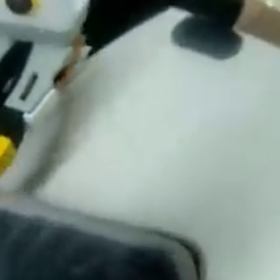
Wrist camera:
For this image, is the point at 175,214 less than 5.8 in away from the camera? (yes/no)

no

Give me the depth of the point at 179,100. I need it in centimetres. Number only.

29.8

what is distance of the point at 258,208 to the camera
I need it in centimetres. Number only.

21.3

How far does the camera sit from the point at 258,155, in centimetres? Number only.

24.3

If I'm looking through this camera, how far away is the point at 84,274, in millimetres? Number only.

122

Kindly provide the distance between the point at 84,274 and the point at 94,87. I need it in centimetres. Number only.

24.5

